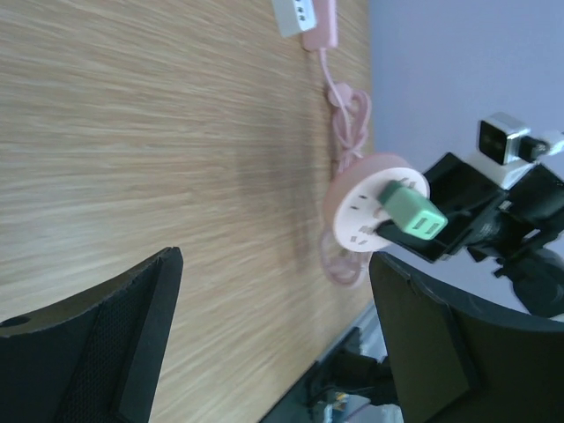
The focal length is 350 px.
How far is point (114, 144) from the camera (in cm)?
25.5
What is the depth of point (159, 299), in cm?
12.2
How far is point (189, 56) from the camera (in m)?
0.314
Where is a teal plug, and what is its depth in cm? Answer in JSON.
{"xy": [411, 211], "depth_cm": 28.2}
